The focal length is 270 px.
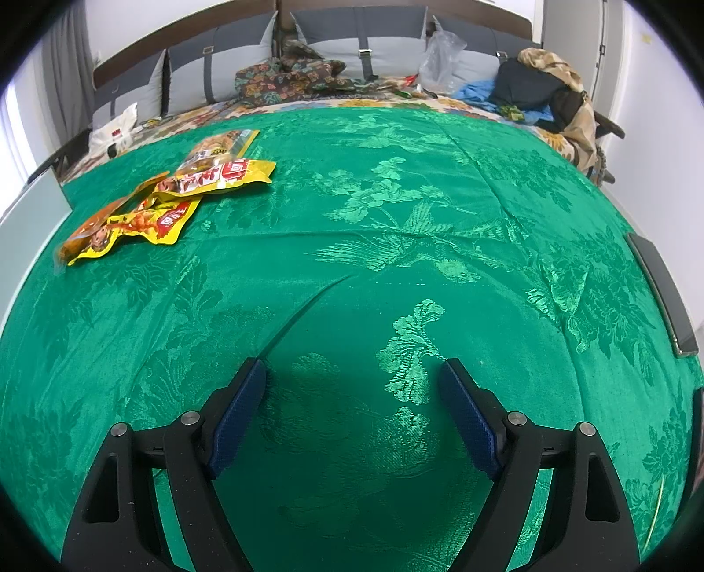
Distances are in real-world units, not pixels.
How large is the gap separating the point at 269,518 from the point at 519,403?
12.2cm

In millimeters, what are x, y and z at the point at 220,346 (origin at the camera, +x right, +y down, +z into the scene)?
(-66, 28, 127)

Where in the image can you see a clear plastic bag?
(440,57)

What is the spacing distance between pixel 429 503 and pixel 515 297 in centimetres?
12.2

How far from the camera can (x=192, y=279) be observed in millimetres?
156

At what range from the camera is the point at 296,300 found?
0.473 ft

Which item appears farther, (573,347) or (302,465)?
(573,347)

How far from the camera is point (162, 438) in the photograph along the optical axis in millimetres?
60

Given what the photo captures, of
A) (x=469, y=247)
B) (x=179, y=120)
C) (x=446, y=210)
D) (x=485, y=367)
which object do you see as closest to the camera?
(x=485, y=367)

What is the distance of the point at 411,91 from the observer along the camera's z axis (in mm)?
744

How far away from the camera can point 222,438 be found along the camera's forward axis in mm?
65

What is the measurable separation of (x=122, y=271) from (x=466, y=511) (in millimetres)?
271

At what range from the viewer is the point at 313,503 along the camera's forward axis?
3.28 inches

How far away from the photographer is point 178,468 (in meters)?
0.047

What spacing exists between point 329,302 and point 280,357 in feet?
0.127

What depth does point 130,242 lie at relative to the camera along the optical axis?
186mm

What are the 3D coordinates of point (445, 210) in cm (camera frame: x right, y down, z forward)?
(7.4, -6.2, 19.2)

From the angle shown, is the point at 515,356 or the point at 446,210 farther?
the point at 446,210
